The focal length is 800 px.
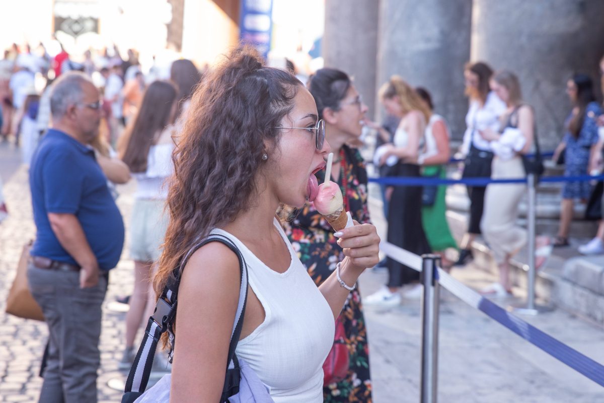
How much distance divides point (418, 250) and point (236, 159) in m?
5.88

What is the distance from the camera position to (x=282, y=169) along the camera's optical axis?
194 cm

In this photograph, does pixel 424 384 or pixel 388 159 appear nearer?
pixel 424 384

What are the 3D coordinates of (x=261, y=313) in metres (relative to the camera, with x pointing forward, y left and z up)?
(1.83, 0.09, -0.26)

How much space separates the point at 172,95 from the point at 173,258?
355 cm

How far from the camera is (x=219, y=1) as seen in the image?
1126 inches

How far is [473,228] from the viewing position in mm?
7934

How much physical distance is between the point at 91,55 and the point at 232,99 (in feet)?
91.3

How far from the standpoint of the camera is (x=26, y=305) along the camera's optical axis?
13.4 ft

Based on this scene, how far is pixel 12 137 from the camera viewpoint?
78.7ft

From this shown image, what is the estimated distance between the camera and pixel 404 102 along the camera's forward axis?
759cm

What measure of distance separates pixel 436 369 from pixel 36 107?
11.8 meters

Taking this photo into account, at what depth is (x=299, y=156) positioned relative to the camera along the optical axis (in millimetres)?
1938

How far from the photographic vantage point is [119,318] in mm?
6527

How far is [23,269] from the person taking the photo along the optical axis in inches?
159

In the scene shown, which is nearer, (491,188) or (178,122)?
(178,122)

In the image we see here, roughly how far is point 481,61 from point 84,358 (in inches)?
232

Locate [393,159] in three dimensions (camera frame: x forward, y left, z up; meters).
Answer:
(7.69, -0.87, 0.40)

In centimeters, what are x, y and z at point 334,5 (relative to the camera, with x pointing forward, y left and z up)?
(1565, -63, 381)

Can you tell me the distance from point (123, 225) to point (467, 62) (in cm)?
749

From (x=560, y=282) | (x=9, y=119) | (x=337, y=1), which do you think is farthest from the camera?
(x=9, y=119)

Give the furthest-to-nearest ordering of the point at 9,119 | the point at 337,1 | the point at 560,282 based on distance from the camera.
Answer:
the point at 9,119 → the point at 337,1 → the point at 560,282
